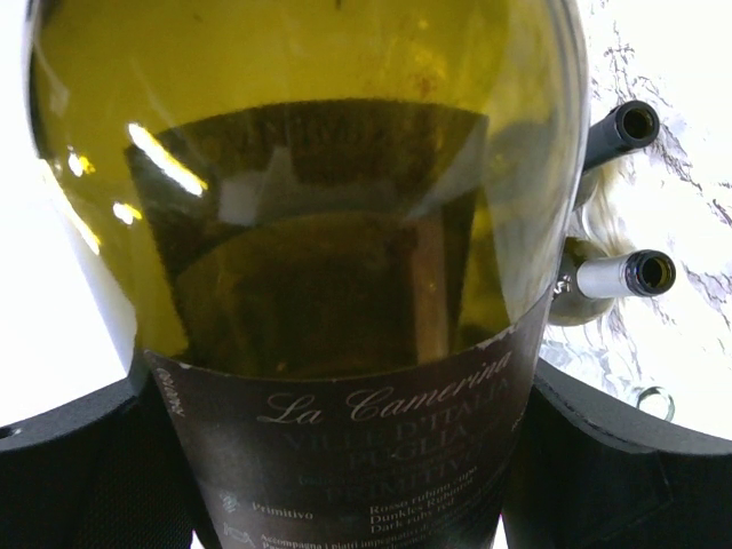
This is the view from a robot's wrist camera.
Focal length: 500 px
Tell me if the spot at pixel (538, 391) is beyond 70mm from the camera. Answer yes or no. Yes
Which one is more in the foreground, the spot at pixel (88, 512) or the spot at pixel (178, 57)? The spot at pixel (178, 57)
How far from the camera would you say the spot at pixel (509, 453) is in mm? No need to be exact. 90mm
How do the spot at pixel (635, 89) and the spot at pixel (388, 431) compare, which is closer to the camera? The spot at pixel (388, 431)
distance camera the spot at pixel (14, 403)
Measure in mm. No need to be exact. 664mm
